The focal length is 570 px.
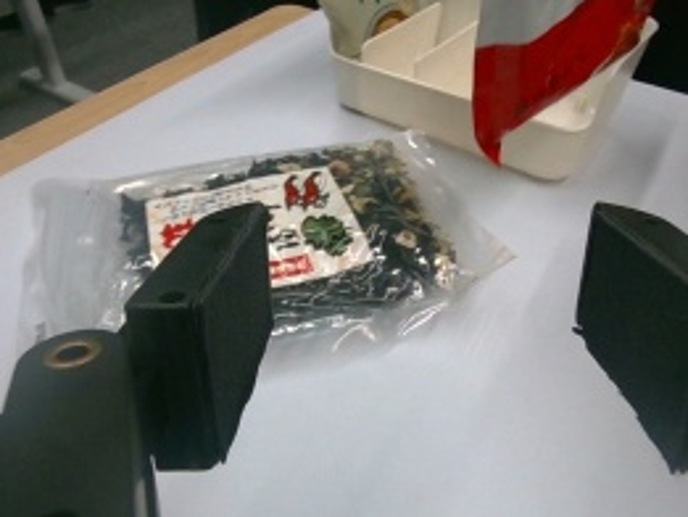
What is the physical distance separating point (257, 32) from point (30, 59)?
1.68 m

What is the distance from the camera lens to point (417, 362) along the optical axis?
0.31 m

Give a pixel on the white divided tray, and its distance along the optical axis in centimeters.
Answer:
(425, 85), 43.0 centimeters

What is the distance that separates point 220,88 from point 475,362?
1.163 ft

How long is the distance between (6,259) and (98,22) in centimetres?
214.8

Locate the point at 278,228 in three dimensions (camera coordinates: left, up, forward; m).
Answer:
(0.039, 0.018, 0.349)

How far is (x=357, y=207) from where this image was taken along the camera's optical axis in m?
0.36

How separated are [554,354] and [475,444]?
0.08 metres

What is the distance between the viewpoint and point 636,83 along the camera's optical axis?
0.55 m

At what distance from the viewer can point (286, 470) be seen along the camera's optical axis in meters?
0.27

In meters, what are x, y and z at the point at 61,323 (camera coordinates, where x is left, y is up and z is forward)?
(0.150, -0.035, 0.318)

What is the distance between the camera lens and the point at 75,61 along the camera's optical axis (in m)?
1.96

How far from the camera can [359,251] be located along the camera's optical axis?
0.33 m

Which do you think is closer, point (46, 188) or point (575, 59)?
point (575, 59)

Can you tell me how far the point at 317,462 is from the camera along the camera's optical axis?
0.877 ft

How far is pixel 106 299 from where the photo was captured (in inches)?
12.60

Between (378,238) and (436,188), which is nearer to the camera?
(378,238)

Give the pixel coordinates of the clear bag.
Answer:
(280, 238)
